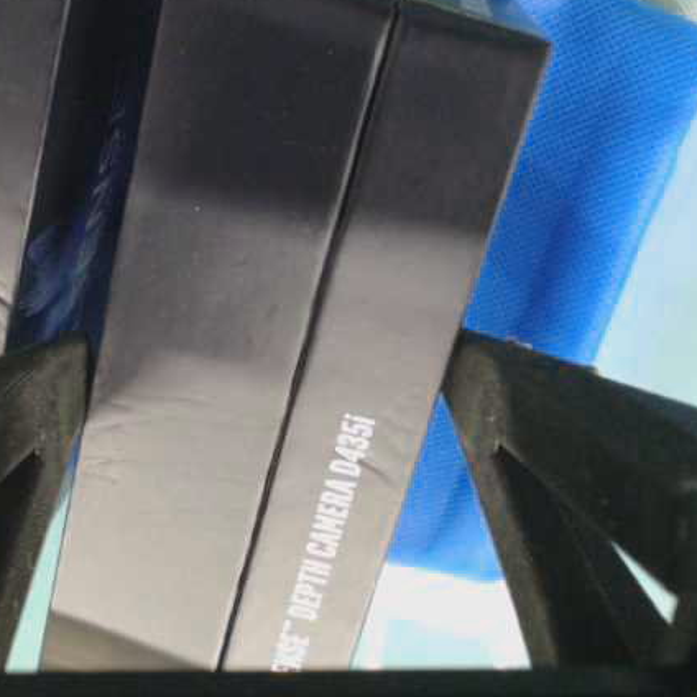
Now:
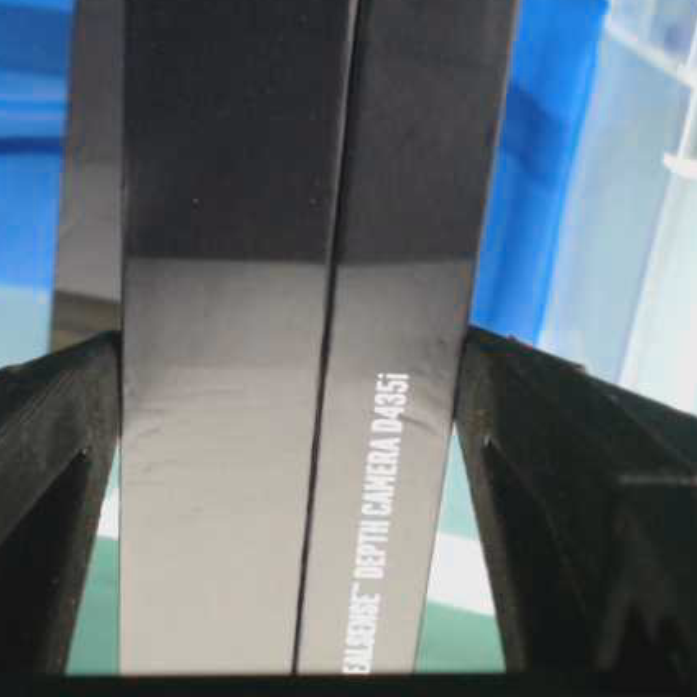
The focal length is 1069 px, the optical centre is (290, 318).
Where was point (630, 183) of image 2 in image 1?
out of view
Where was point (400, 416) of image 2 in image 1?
moved
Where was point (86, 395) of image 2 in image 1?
on the gripper
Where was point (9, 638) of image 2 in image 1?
on the gripper
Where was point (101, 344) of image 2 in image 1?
on the gripper
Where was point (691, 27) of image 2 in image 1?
out of view
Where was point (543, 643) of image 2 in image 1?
on the gripper
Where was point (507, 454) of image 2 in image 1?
on the gripper
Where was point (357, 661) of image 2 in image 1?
out of view
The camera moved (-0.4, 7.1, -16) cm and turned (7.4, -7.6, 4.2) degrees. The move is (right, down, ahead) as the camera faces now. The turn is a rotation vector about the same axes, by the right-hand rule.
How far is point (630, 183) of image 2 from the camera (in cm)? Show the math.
Same point in image 1: out of view, so can't triangulate
Depth ≈ 29.5 cm
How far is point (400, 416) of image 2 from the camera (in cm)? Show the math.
Same point in image 1: it moved, so can't triangulate
Depth ≈ 15.9 cm
